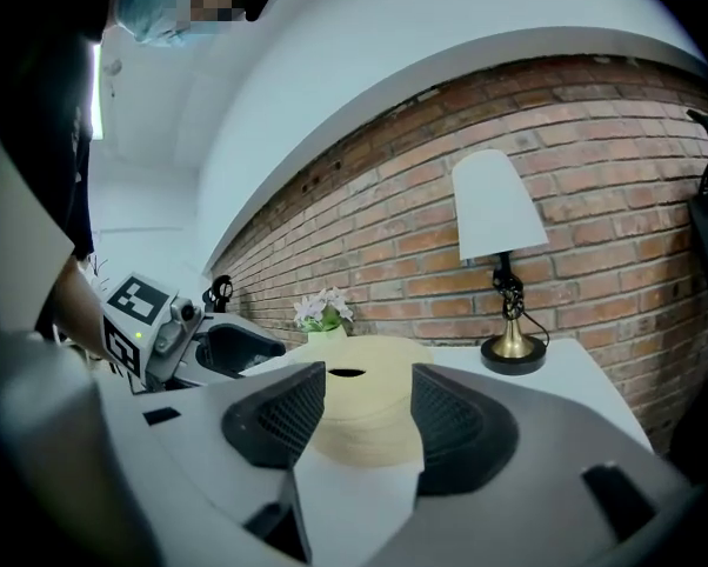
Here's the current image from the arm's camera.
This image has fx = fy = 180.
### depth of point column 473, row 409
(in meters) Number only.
0.059

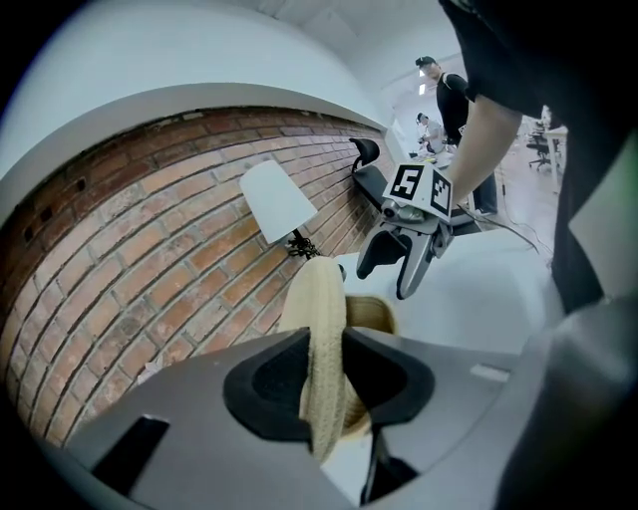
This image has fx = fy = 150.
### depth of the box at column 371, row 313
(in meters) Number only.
0.248

